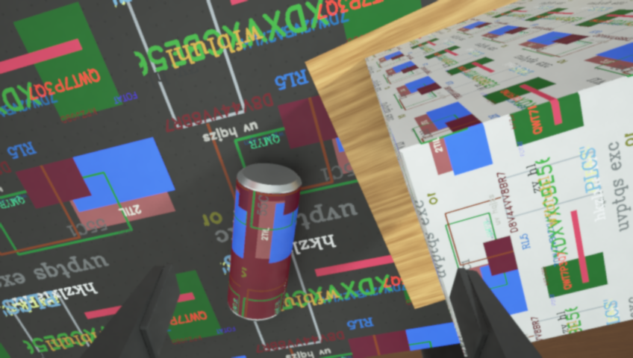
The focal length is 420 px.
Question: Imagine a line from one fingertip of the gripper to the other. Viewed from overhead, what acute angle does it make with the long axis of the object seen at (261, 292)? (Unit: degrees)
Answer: 83

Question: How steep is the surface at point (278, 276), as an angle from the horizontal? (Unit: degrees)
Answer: 45

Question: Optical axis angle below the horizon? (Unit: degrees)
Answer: 67

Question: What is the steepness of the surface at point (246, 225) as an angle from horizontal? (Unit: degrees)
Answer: 26

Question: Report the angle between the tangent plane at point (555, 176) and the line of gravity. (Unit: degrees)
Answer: 90

